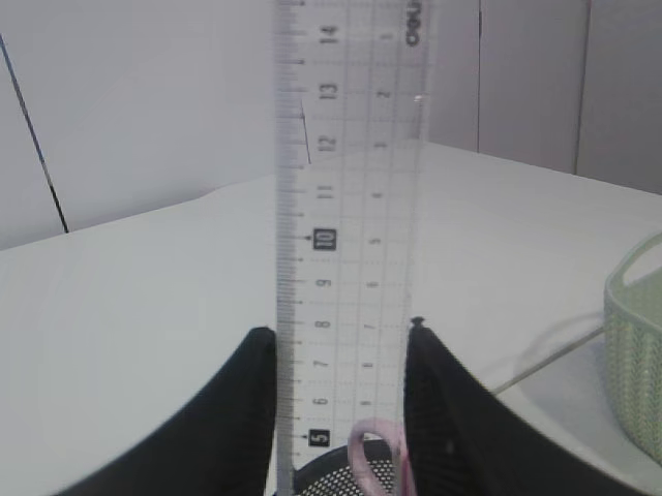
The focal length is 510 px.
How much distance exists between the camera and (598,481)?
63 mm

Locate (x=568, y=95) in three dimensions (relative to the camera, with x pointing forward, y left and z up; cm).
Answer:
(112.6, -52.0, 29.8)

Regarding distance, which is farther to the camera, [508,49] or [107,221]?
[508,49]

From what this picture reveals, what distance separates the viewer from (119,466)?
6.8cm

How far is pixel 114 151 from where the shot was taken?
720mm

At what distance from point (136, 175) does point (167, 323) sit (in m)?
0.352

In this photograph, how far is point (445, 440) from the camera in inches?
3.23

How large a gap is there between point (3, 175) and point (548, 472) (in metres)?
0.756

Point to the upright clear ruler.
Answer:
(347, 207)

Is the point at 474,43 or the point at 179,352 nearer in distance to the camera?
the point at 179,352

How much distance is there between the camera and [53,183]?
69.5 centimetres

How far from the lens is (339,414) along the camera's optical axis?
12.1 cm

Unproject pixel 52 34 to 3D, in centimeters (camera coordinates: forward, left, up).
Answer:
(64.3, 34.9, 24.6)

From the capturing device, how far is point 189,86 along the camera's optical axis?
0.742m

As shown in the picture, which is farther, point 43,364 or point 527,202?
point 527,202

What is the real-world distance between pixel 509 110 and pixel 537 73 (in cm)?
9.6

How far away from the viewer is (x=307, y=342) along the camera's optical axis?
0.116 metres

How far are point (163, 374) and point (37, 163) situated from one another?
1.411ft
